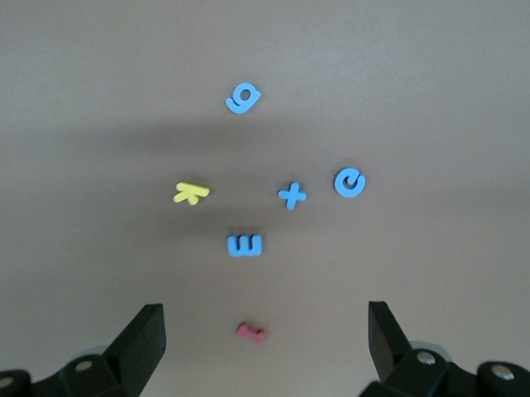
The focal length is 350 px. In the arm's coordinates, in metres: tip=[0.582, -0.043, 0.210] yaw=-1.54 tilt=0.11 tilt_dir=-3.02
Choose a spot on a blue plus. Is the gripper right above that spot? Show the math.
Blue plus: at (293, 195)
Where the gripper would land: (274, 193)
Gap right in the image ≈ 0.020 m
Gap up in the image ≈ -0.001 m
Image right, in the arm's axes = (cos(yaw), sin(yaw)) = (cos(-1.54), sin(-1.54)) = (0.031, -1.000)
Image up, in the arm's axes = (-sin(yaw), cos(yaw)) = (1.000, 0.031)
Move = gap right × image right + gap up × image up = 0.020 × (0.031, -1.000) + (-0.001) × (1.000, 0.031) = (0.000, -0.020) m
New position = tip + move = (0.582, -0.043) + (0.000, -0.020) = (0.582, -0.063) m
Distance to move = √(0.000² + (-0.020)²) = 0.02000 m
Lined up (within 0.02 m)? 0.02000 ≥ 0.02, so no
